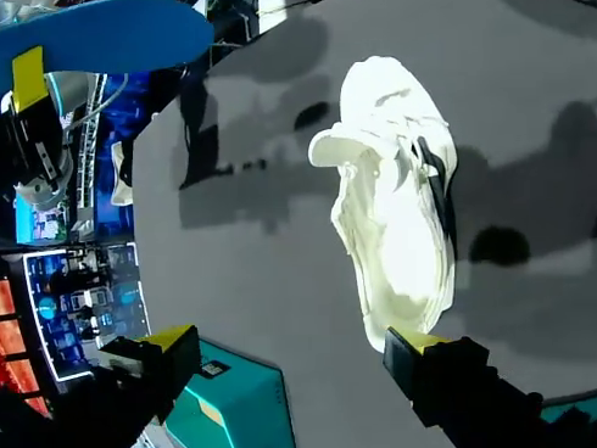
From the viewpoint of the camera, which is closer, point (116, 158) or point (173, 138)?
point (173, 138)

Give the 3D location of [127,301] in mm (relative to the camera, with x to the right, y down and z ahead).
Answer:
(-2699, 1173, 3272)

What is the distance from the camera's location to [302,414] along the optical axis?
1.203 ft

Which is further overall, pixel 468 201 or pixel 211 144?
pixel 211 144

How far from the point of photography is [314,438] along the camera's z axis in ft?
1.160

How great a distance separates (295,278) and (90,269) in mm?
4687

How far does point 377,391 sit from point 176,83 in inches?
103.47

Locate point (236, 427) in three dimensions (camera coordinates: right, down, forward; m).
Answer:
(-0.094, 0.301, 0.287)

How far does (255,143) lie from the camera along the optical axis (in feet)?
1.298

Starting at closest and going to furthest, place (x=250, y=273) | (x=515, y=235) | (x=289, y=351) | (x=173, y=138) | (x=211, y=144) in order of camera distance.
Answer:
1. (x=515, y=235)
2. (x=289, y=351)
3. (x=250, y=273)
4. (x=211, y=144)
5. (x=173, y=138)

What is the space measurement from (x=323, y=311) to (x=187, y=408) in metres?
0.586

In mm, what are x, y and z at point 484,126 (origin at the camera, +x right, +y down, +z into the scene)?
(194, -107, 206)

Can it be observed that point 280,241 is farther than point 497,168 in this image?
Yes

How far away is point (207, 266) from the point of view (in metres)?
0.489

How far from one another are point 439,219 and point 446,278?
46 mm

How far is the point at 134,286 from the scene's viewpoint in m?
3.182

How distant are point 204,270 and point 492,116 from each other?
1.778ft

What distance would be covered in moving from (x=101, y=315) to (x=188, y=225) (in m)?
4.705

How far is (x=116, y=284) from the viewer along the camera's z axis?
10.625 ft

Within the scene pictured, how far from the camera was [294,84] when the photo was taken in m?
0.346

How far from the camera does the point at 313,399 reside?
351 mm

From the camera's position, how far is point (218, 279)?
1.542ft

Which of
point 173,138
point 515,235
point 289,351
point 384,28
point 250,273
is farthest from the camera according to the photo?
point 173,138
